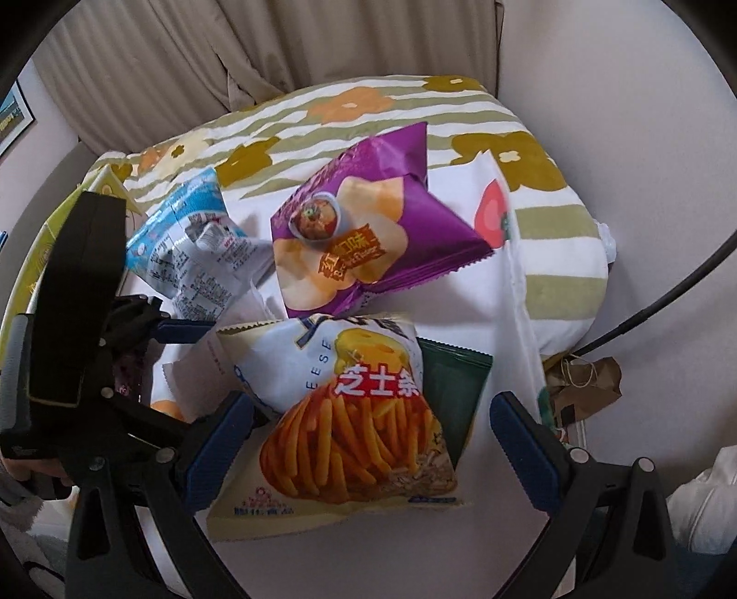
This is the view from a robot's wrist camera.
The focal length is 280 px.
Would you say the cheese-stick bag at (359,429) lies more than 130 millimetres from where the camera is? Answer yes or no.
Answer:
no
Which is the closer of the two, the dark green packet at (454,387) or pixel (593,397)?
Answer:
dark green packet at (454,387)
So which is further, pixel (464,381) or pixel (427,426)?
Answer:
pixel (464,381)
Of the two, pixel (555,384) and pixel (464,455), which one is farther back?
Answer:
pixel (555,384)
